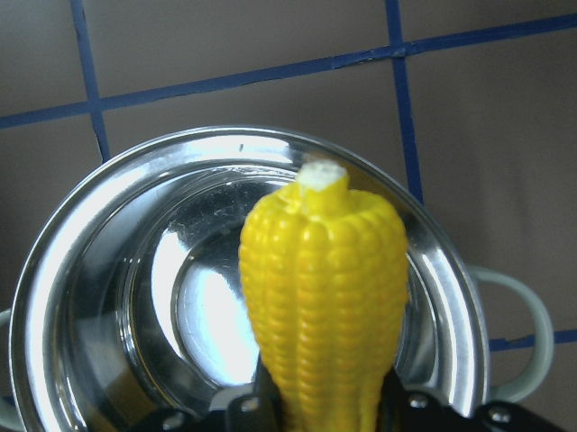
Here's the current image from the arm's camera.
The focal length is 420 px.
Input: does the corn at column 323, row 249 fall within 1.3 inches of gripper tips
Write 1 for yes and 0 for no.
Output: 0
